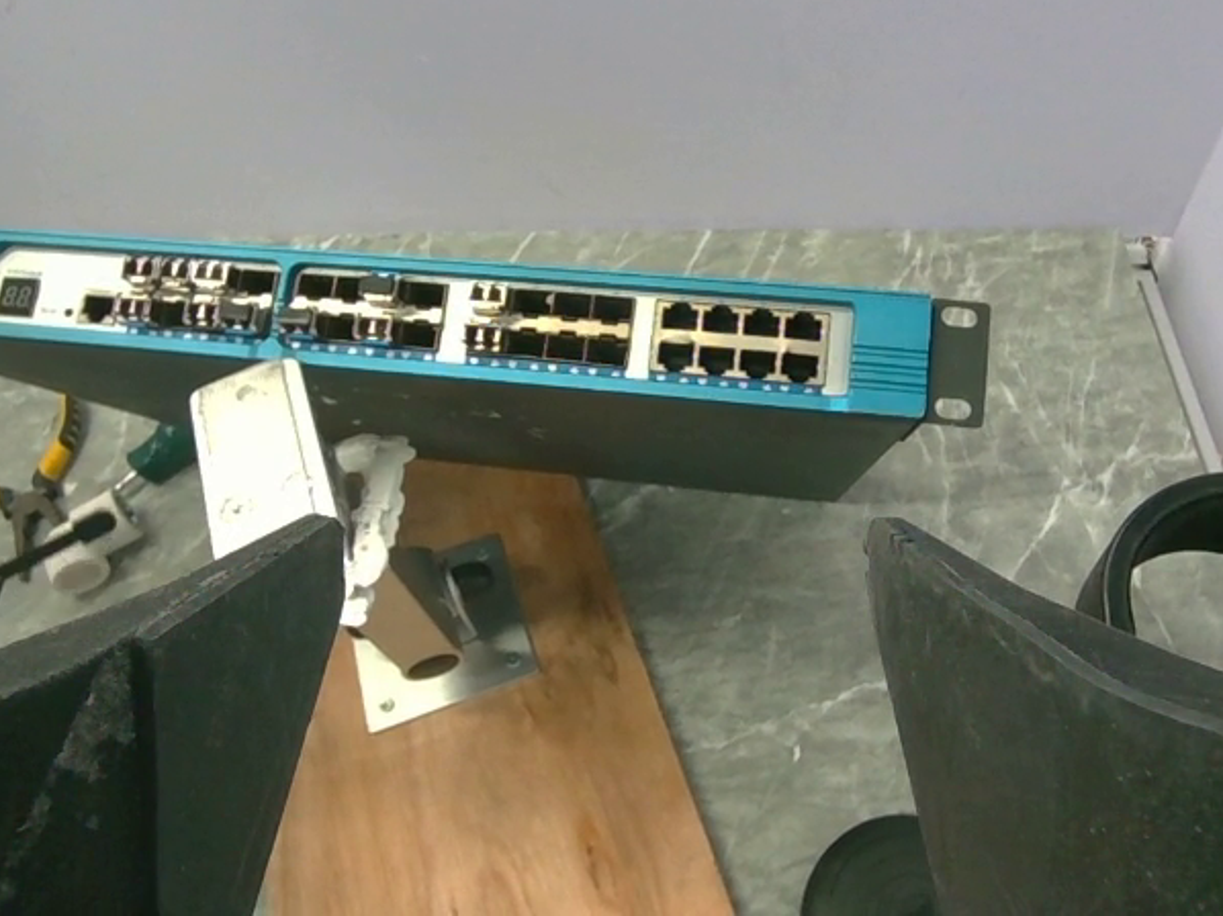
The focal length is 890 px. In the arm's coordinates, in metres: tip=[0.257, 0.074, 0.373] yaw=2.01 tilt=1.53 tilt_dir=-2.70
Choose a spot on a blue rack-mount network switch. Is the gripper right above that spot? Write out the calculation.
Blue rack-mount network switch: at (741, 385)
Where the gripper would land: (701, 908)
Gap right in the image ≈ 0.031 m
Gap up in the image ≈ 0.116 m
Image right, in the arm's axes = (cos(yaw), sin(yaw)) = (cos(2.01), sin(2.01)) = (-0.425, 0.905)
Image up, in the arm's axes = (-sin(yaw), cos(yaw)) = (-0.905, -0.425)
Move = gap right × image right + gap up × image up = 0.031 × (-0.425, 0.905) + 0.116 × (-0.905, -0.425) = (-0.118, -0.021) m
Target = tip + move = (0.257, 0.074) + (-0.118, -0.021) = (0.139, 0.053) m
Length of the move = √((-0.118)² + (-0.021)²) = 0.120 m
Lined up (within 0.02 m)? 0.120 ≥ 0.02, so no
